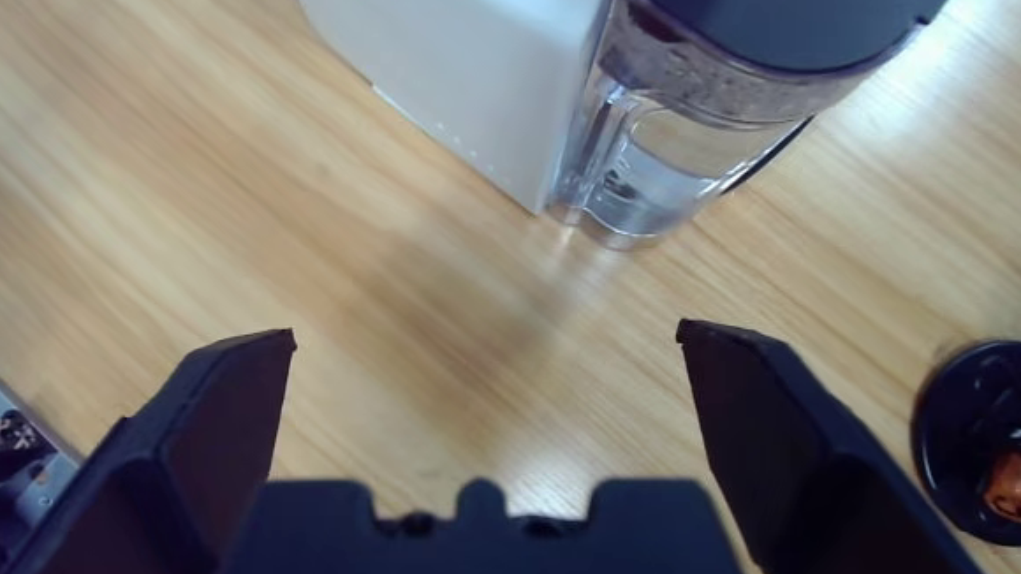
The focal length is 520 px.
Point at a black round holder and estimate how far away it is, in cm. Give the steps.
Pixel: (976, 439)
Endpoints: (969, 345), (969, 532)
Size in the image = 532 - 345 = 187 px
Actual size ≈ 10.0 cm
Distance from the camera = focal length · actual size / size in the image = 520 · 10.0 / 187 = 27.8 cm
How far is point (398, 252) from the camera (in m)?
0.30
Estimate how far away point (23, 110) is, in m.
0.31
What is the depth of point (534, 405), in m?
0.29
